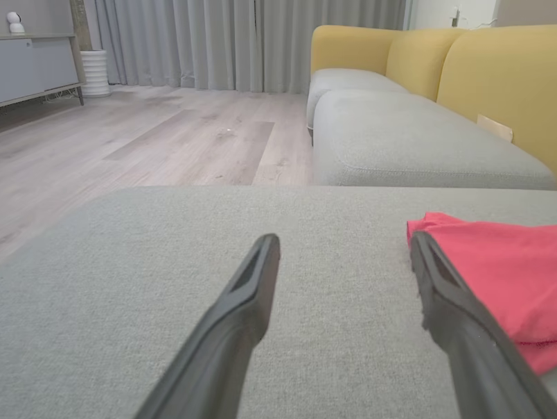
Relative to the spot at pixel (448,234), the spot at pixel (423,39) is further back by one hundred fifty centimetres.
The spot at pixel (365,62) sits two hundred seventy-four centimetres from the camera.
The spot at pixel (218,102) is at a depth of three hundred nineteen centimetres.
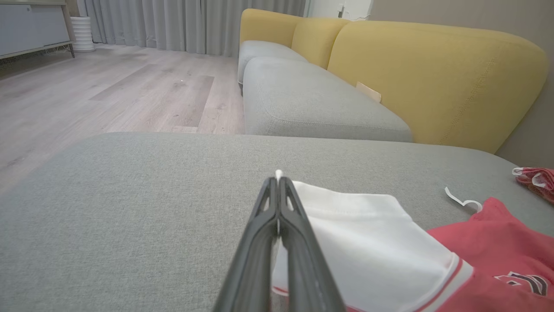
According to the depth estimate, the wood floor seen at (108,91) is one hundred forty-nine centimetres from the camera.
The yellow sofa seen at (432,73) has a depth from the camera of seventy-three centimetres.
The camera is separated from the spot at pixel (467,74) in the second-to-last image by one hundred twenty-eight centimetres.
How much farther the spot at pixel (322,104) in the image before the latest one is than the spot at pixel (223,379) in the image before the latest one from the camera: one hundred thirty-seven centimetres.
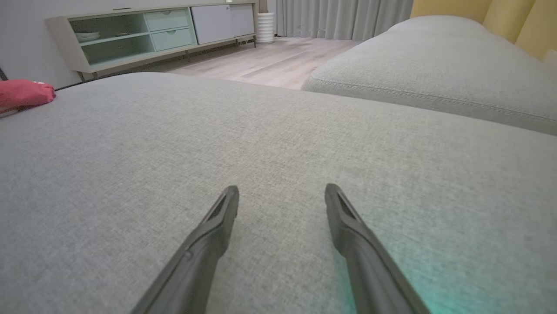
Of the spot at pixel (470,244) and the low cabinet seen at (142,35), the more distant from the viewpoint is the low cabinet seen at (142,35).
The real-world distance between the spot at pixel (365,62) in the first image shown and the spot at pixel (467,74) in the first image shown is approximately one hundred sixty centimetres.
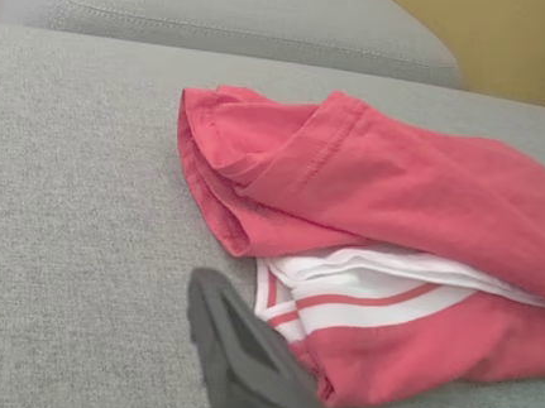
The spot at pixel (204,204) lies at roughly twenty-nine centimetres from the camera.
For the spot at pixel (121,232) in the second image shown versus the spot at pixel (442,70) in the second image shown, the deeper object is the spot at pixel (442,70) in the second image shown.
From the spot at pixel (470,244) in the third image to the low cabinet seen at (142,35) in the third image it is two hundred thirty-five centimetres.
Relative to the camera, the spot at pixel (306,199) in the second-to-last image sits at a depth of eleven centimetres.
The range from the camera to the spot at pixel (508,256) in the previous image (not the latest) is eight centimetres.
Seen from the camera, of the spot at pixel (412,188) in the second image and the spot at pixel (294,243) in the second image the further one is the spot at pixel (412,188) in the second image.
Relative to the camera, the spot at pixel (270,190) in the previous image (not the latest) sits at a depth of twelve centimetres.
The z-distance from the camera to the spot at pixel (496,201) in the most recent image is thirty-one centimetres.
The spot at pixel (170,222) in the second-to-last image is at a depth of eleven centimetres.
